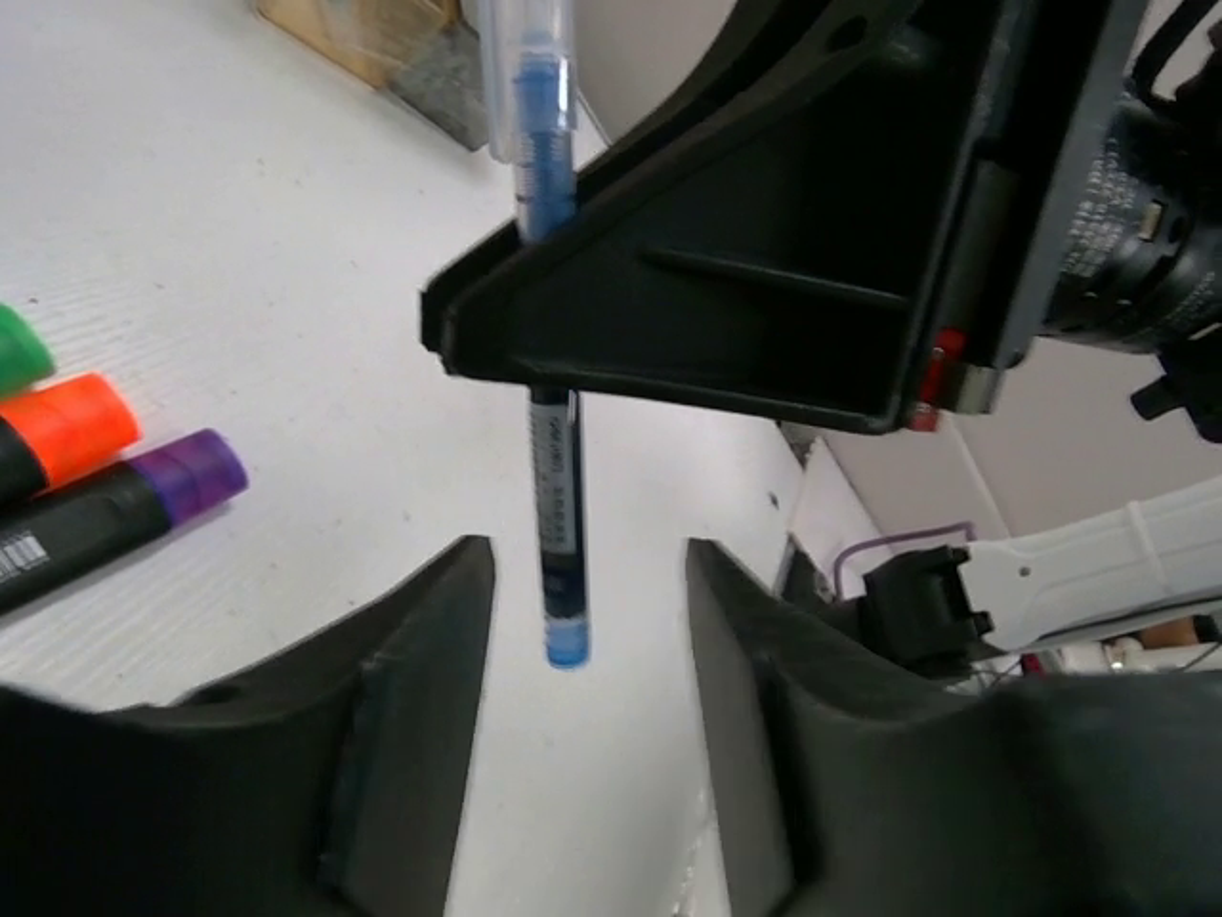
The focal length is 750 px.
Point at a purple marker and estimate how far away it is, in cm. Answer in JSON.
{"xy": [83, 526], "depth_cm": 21.7}
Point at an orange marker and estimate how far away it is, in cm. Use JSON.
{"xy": [62, 430], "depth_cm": 22.0}
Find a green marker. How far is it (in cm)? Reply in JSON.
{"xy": [27, 362], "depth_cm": 22.1}
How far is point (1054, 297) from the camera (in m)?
0.161
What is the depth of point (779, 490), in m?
0.681
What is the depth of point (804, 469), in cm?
75.5
